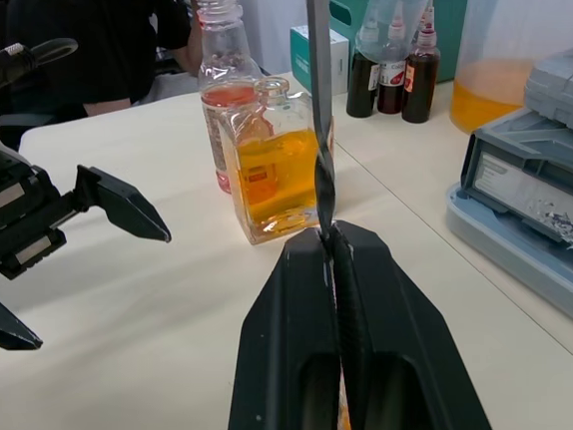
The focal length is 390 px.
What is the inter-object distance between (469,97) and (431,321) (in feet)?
1.621

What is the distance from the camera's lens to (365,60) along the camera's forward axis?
0.506m

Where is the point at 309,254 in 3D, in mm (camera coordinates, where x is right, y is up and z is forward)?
(5, -8, 77)

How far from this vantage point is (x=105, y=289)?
1.104 feet

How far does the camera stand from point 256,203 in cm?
34.6

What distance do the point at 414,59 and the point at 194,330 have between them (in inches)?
16.41

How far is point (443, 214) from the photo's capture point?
15.59 inches

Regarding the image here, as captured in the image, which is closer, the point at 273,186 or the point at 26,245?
the point at 26,245

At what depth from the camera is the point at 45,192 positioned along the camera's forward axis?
21.8cm

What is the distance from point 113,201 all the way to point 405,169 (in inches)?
13.43

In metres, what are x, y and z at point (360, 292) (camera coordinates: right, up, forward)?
(0.013, -0.013, 0.067)

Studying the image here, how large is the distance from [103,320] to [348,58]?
481mm

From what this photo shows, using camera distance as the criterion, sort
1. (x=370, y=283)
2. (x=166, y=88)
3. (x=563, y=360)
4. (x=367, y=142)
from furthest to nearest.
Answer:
(x=166, y=88), (x=367, y=142), (x=563, y=360), (x=370, y=283)

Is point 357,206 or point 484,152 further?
point 357,206

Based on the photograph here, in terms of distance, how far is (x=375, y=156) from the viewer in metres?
0.479

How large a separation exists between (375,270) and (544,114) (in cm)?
34.9

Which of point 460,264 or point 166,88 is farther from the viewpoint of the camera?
point 166,88

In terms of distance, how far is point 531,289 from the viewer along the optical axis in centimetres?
31.7

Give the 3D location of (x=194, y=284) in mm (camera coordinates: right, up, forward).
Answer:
(-80, -60, 338)

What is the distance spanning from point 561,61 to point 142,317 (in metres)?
0.403

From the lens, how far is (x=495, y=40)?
1.409ft

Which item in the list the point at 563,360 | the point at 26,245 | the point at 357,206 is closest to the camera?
the point at 26,245

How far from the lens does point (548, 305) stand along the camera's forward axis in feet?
1.002
